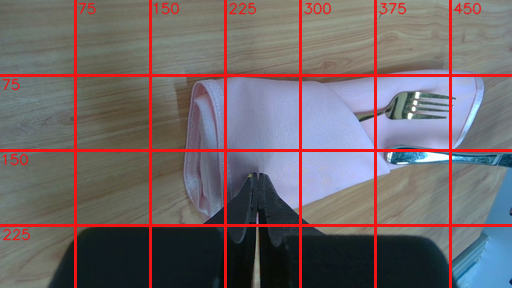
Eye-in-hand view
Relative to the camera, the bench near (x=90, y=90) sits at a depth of 4.3 inches.
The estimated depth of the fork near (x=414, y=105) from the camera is 8.2 inches.
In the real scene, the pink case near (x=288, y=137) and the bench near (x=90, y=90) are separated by 3.9 inches, point to point.
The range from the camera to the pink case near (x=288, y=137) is 5.9 inches.
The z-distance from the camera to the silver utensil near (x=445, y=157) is 8.9 inches.
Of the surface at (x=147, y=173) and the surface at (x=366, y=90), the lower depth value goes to the surface at (x=147, y=173).
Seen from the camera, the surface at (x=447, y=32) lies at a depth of 9.1 inches.
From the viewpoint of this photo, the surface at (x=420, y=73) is 8.1 inches away.
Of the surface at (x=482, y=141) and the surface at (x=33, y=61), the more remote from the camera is the surface at (x=482, y=141).
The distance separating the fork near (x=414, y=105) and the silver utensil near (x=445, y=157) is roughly 2.4 inches.
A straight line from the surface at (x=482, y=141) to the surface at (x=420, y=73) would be 10.2 inches long.
